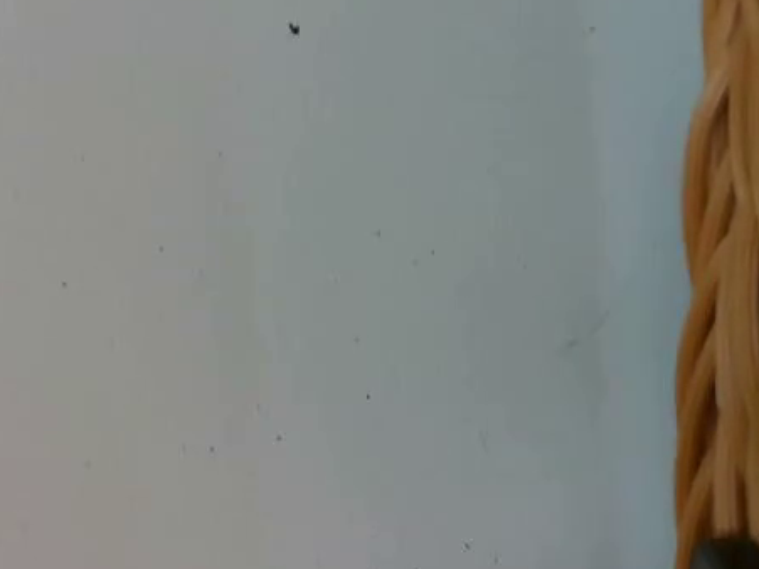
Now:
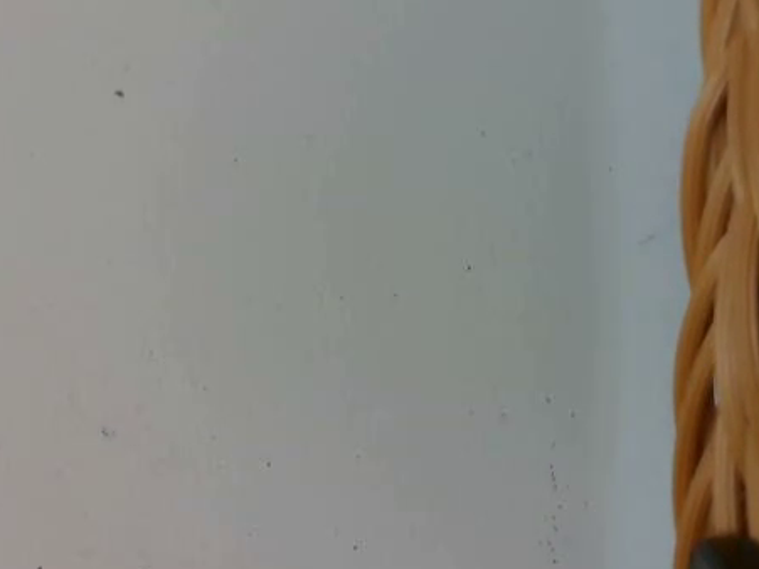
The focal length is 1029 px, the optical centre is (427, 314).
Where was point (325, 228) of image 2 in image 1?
[183, 372]
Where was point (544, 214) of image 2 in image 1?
[450, 332]
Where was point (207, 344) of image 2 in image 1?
[27, 542]
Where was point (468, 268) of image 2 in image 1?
[364, 405]
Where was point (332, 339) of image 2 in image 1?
[196, 514]
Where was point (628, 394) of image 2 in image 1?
[556, 537]
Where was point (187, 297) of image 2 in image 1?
out of view
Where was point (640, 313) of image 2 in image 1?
[564, 439]
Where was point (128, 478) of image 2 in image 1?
out of view
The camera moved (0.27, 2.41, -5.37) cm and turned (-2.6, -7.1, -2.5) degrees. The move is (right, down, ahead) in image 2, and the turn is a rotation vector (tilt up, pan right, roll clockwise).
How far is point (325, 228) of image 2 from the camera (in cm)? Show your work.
In image 1: (183, 372)
Lens distortion: small
Without the rotation = (183, 372) rotated by (2.6, 7.1, 2.5) degrees = (313, 317)
Disparity in y = 317 - 228 = 89 px
Pixels from centre = 317 - 314 = 3 px
Depth = (focal length * move down - pixels from centre * move ahead) / disparity = (1029 * 2.41 - 3 * (-5.37)) / 89 = (2479.89 - (-16.11)) / 89 = 2496 / 89 = 28.0 cm
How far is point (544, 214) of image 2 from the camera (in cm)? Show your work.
In image 1: (450, 332)
Lens distortion: small
Without the rotation = (450, 332) rotated by (2.6, 7.1, 2.5) degrees = (579, 289)
Disparity in y = 289 - 214 = 75 px
Pixels from centre = 289 - 314 = -25 px
Depth = (focal length * move down - pixels from centre * move ahead) / disparity = (1029 * 2.41 - (-25) * (-5.37)) / 75 = (2479.89 - 134.25) / 75 = 2345.64 / 75 = 31.3 cm
